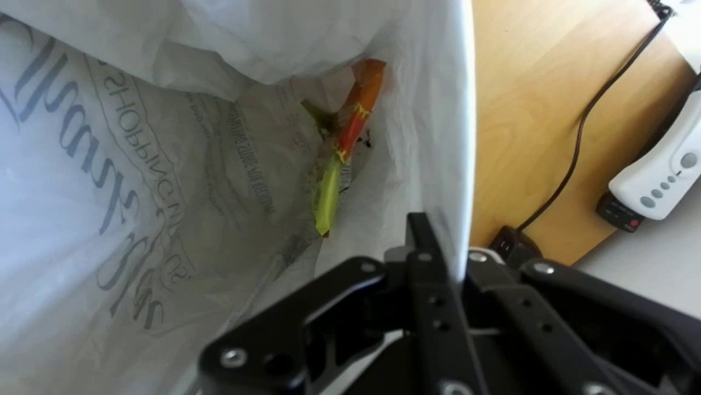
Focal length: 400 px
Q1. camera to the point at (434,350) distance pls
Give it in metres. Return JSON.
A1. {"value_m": 0.079}

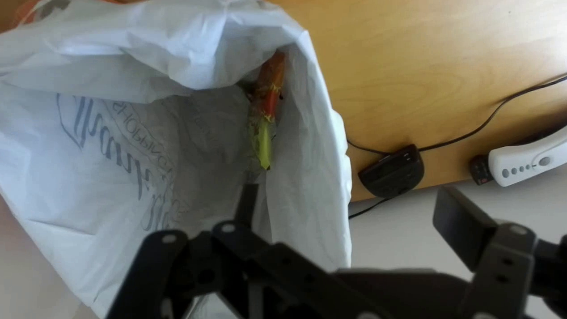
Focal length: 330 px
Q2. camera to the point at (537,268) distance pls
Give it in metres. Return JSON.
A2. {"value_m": 0.112}

